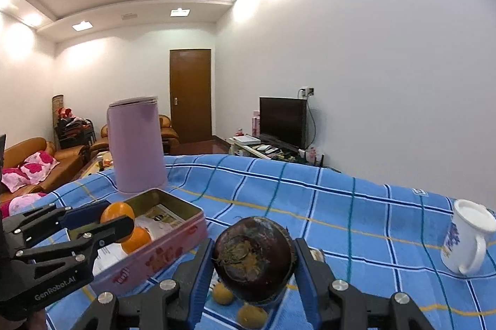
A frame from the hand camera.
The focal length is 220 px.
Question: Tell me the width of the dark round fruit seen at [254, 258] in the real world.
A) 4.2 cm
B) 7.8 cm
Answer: A

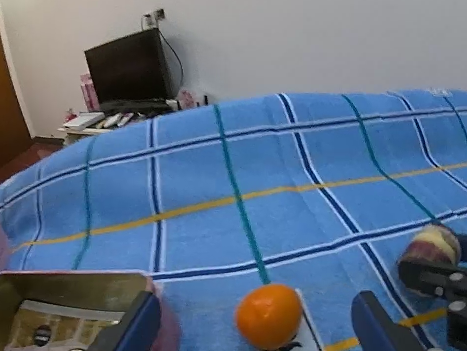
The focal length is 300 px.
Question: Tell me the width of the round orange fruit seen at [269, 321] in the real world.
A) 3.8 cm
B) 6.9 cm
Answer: A

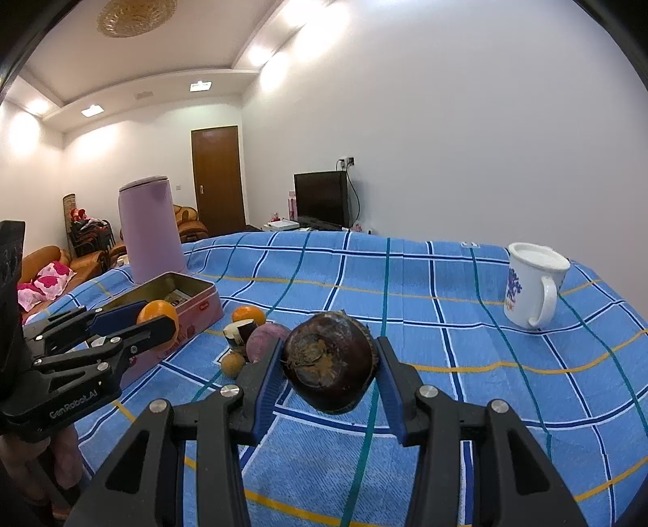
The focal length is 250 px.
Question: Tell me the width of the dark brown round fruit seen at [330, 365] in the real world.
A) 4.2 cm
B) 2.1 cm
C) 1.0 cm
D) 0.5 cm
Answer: A

